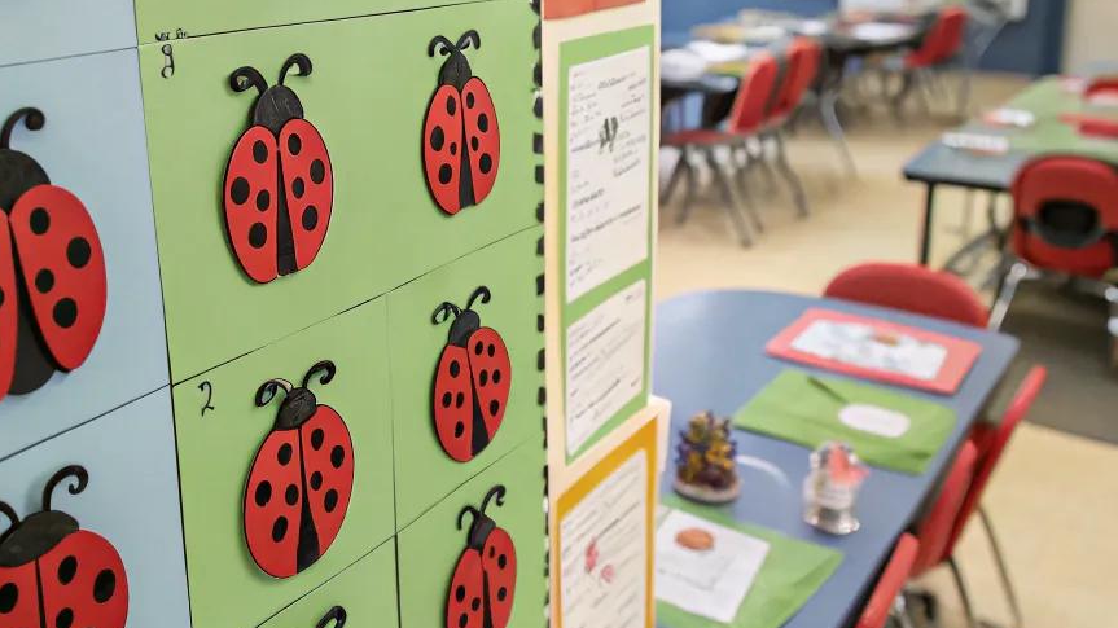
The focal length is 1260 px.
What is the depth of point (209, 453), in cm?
69.9
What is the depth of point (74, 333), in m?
0.63
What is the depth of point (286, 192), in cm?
72.1
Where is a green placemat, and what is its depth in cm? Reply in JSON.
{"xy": [824, 421], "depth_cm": 191.9}
